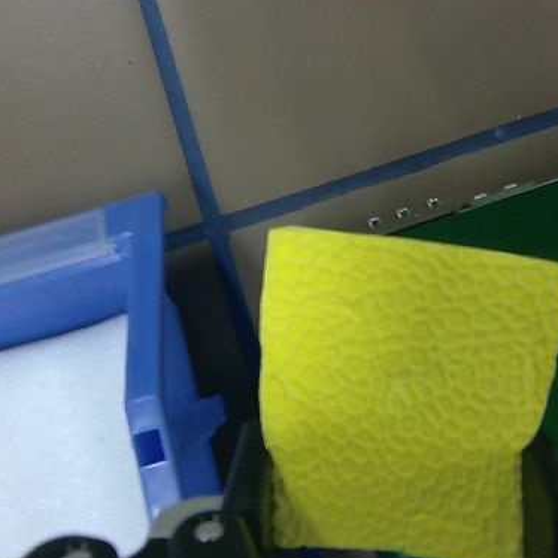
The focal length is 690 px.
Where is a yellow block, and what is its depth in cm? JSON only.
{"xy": [409, 351], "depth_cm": 13.2}
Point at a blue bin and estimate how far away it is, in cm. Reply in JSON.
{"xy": [54, 278], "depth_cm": 30.7}
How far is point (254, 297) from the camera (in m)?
0.366
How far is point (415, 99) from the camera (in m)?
0.377
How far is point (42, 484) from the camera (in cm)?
32.3
